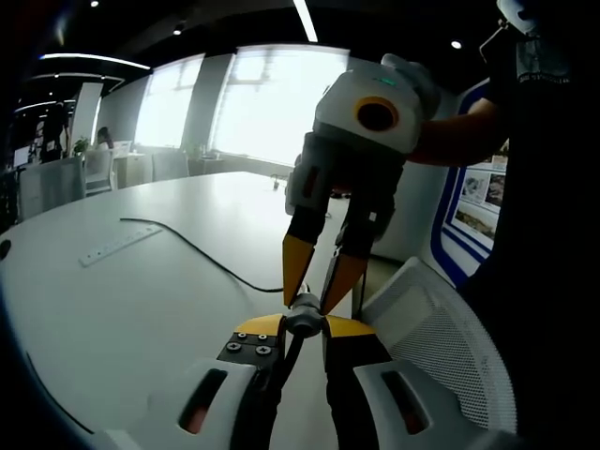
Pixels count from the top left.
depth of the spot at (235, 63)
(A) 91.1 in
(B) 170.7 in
A

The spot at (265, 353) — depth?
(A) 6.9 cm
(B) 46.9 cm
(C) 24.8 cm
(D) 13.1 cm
A

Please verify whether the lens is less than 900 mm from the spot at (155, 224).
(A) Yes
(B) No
A

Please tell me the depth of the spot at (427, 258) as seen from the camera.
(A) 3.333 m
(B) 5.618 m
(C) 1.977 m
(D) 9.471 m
C

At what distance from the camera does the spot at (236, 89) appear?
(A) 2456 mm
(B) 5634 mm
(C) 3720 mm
A

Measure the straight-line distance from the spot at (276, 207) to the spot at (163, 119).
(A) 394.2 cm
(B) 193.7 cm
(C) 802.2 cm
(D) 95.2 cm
A

